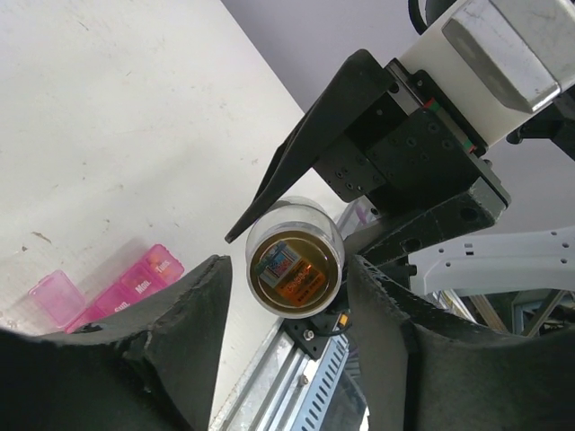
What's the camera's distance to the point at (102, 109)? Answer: 15.1 inches
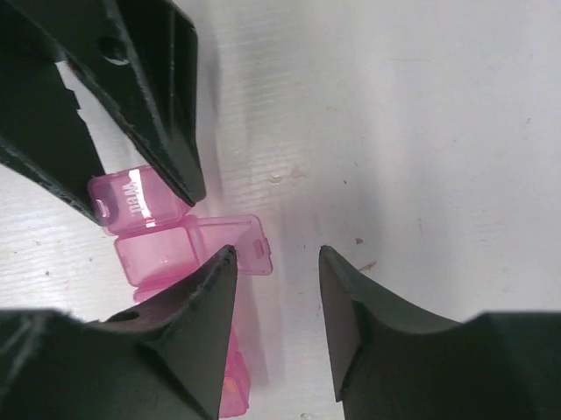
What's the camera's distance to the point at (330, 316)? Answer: 4.5 inches
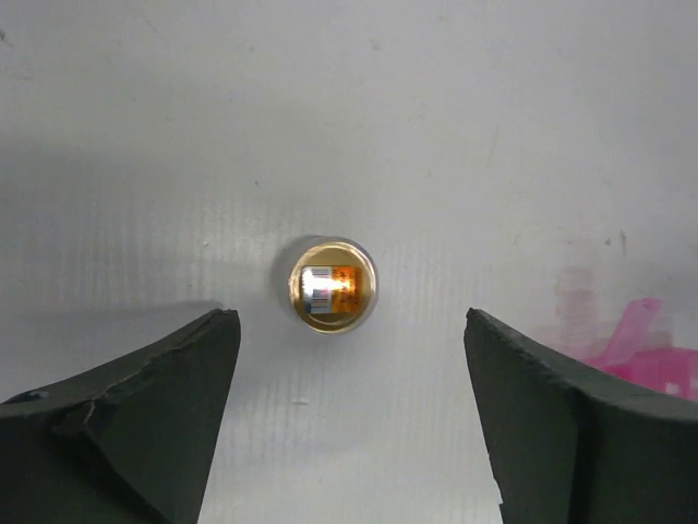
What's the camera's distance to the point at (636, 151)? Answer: 10.8 inches
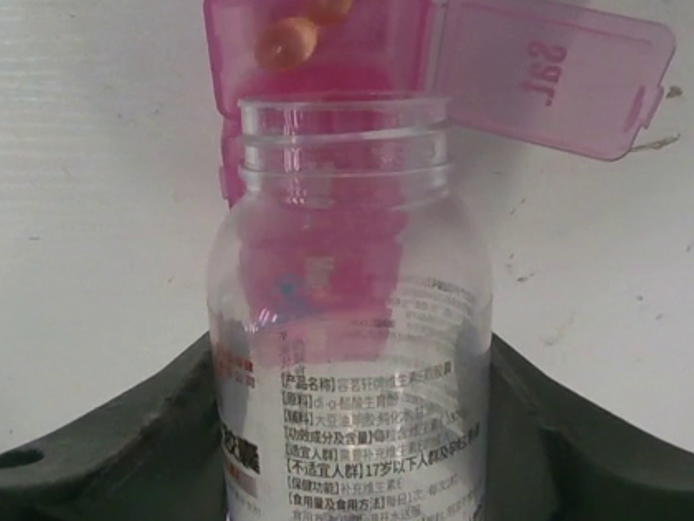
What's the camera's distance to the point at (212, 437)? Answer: 4.4 inches
